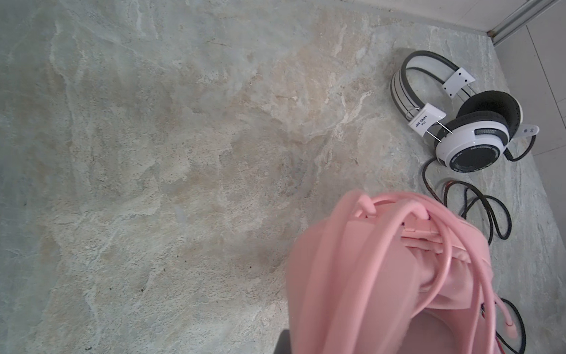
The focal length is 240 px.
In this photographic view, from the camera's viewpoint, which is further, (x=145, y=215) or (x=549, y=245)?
(x=549, y=245)

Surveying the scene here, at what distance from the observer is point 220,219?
0.939 feet

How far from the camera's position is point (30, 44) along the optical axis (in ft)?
0.916

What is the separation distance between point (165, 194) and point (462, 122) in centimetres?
43.1

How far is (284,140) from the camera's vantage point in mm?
345

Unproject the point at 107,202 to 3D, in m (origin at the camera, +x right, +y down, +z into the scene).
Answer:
(-0.178, 0.026, 0.256)

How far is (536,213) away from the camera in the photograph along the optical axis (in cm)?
50.3

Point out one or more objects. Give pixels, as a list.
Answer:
- loose black cable (490, 209)
- headband (334, 291)

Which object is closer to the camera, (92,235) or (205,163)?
(92,235)

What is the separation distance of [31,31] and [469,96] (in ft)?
2.194

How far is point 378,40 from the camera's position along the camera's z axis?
47.4 centimetres

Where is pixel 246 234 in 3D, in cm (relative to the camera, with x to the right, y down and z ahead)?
(-4.4, 6.6, 29.0)

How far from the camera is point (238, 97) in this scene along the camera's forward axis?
34.1 cm

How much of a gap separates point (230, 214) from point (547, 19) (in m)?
0.843

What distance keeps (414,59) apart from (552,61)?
1.400 ft

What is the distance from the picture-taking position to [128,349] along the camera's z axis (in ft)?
0.737

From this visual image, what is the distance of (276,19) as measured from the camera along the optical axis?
0.404 m

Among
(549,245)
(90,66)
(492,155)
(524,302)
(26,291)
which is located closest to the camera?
(26,291)
